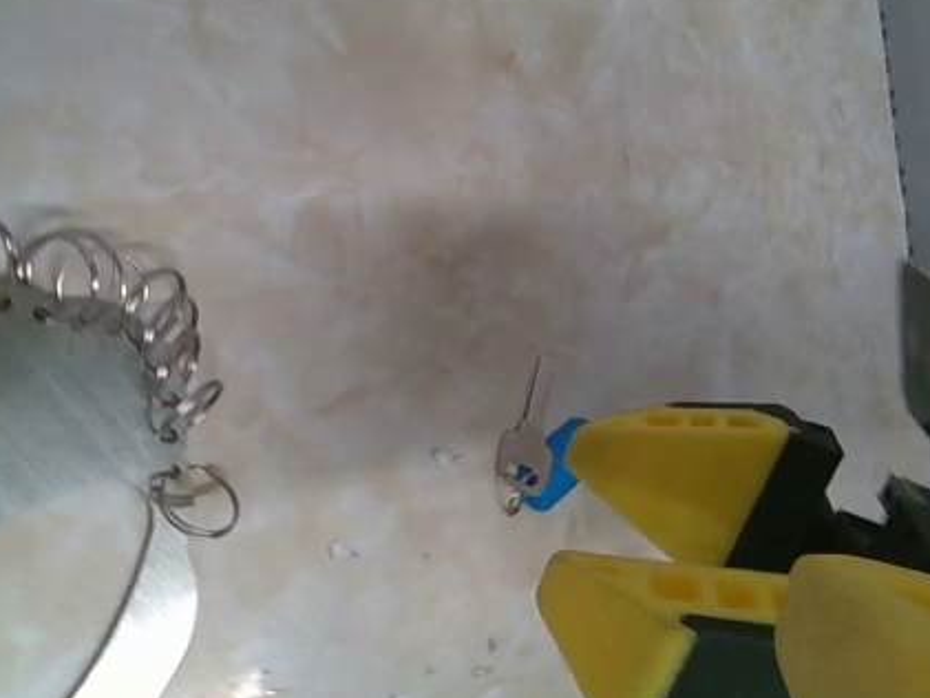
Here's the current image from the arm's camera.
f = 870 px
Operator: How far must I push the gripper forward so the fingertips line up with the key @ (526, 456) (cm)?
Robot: 19.2 cm or so.
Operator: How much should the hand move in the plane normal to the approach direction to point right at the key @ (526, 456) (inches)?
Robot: The gripper should go 2.5 in right and 5.1 in down.
